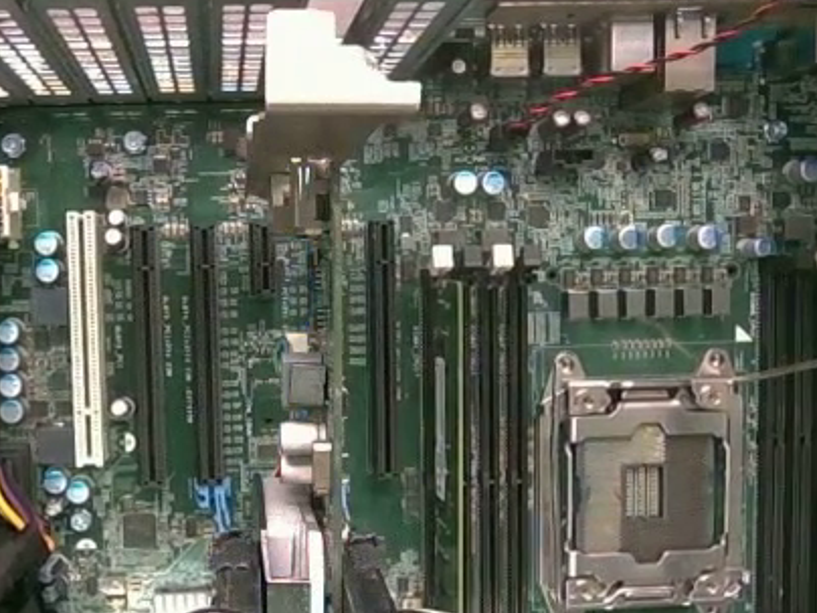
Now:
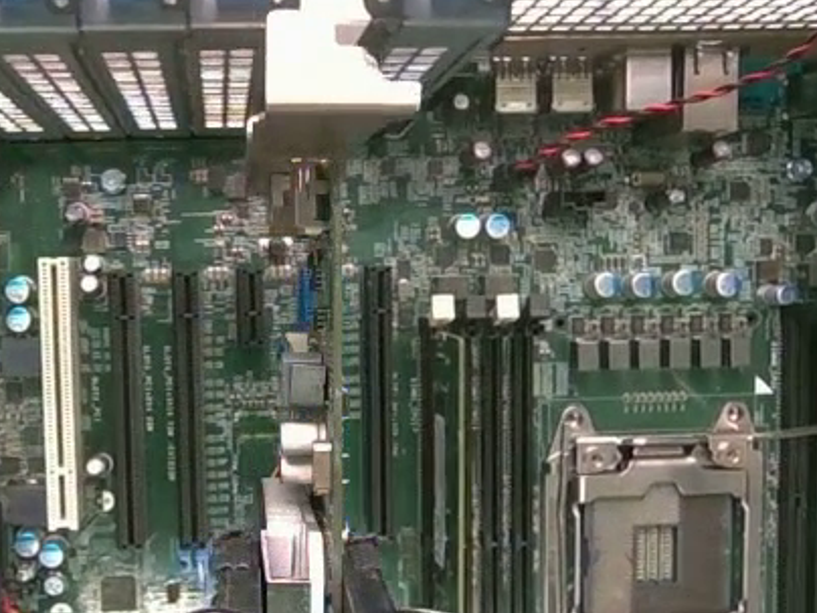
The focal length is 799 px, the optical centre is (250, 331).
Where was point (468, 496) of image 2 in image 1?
[467, 435]
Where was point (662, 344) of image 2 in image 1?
[648, 294]
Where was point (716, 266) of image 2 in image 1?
[698, 221]
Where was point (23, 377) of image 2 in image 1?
[51, 325]
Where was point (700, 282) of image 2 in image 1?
[683, 236]
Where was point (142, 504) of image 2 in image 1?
[162, 445]
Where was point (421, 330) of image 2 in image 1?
[422, 281]
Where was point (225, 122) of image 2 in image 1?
[240, 86]
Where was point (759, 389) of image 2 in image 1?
[739, 337]
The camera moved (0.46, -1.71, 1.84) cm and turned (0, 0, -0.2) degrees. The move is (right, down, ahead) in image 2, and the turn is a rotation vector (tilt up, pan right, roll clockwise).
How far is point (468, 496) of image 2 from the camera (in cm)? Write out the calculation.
Same point in image 1: (467, 435)
Lens distortion: small
With the camera's turn undone = (467, 435) rotated by (0, 0, 0.2) degrees = (467, 436)
Parallax in y = 436 - 496 = -60 px
Pixels from centre = 436 - 331 = 105 px
Depth = (focal length × move down - pixels from centre × move ahead) / parallax = (799 × (-1.71) - 105 × 1.84) / (-60) = (-1366.29 - 193.2) / (-60) = -1559.49 / (-60) = 26.0 cm
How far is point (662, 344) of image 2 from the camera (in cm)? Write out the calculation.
Same point in image 1: (648, 294)
Lens distortion: small
With the camera's turn undone = (648, 294) rotated by (0, 0, 0.2) degrees = (648, 295)
Parallax in y = 295 - 344 = -49 px
Pixels from centre = 295 - 331 = -36 px
Depth = (focal length × move down - pixels from centre × move ahead) / parallax = (799 × (-1.71) - (-36) × 1.84) / (-49) = (-1366.29 - (-66.24)) / (-49) = -1300.05 / (-49) = 26.5 cm
